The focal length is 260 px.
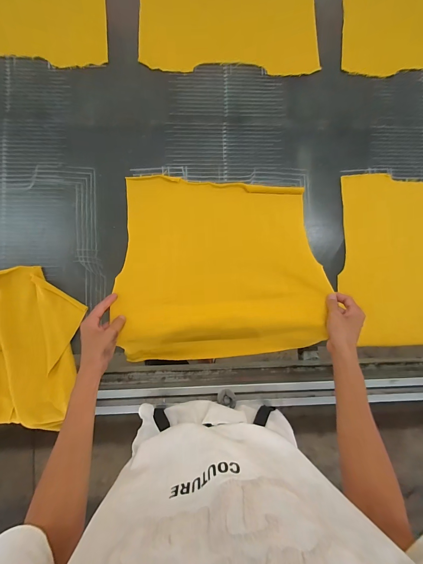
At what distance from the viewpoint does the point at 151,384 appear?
0.588 m

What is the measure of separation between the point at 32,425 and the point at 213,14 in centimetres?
103.3

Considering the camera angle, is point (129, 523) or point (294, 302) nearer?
point (129, 523)

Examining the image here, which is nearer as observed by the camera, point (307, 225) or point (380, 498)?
point (380, 498)

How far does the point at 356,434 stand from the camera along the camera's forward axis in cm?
40.0

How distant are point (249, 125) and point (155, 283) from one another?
1.426 ft

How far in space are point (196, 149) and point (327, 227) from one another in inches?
14.14

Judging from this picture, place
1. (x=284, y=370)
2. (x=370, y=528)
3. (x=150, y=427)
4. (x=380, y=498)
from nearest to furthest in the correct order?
(x=370, y=528) → (x=380, y=498) → (x=150, y=427) → (x=284, y=370)

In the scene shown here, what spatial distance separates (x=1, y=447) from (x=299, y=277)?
1640 millimetres

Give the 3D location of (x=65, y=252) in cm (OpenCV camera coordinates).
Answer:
(-32.6, -6.6, 58.4)

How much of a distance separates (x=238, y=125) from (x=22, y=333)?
0.669 meters

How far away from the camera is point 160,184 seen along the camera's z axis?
1.942ft

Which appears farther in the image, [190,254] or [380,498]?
[190,254]

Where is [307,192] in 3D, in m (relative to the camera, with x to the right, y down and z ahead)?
(0.227, -0.211, 0.621)

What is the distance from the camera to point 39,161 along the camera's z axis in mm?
607

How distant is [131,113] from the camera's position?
616mm

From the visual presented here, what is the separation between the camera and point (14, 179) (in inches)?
23.62

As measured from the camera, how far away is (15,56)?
0.622m

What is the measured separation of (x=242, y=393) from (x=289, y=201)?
45.2 centimetres

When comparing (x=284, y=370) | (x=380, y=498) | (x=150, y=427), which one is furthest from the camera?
(x=284, y=370)

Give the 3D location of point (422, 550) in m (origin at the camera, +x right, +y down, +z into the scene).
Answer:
(0.217, 0.276, 0.269)

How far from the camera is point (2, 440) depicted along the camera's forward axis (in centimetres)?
129.4

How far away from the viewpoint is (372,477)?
37.1cm
